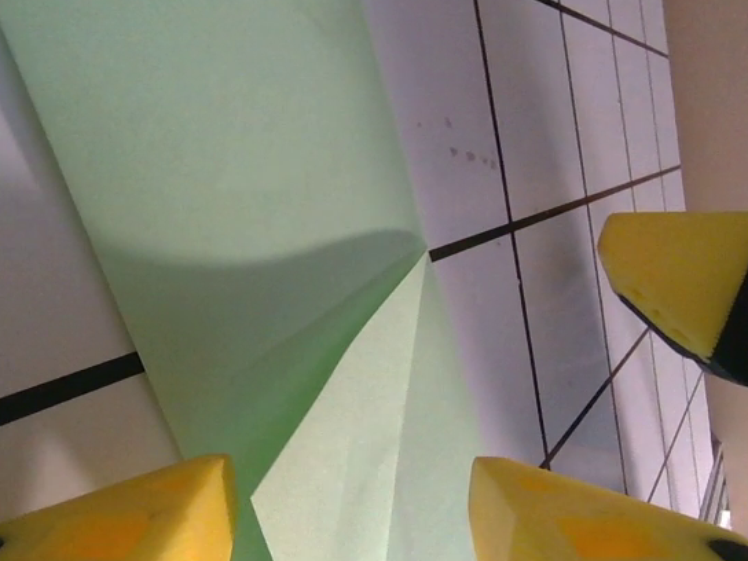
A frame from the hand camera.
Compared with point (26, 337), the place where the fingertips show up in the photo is lower.
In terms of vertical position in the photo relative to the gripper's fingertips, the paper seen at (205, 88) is further up.
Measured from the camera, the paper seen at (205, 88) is 0.11 metres away.
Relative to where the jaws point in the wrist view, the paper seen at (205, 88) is 0.06 metres up.
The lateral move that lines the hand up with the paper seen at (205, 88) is 0.03 metres left.
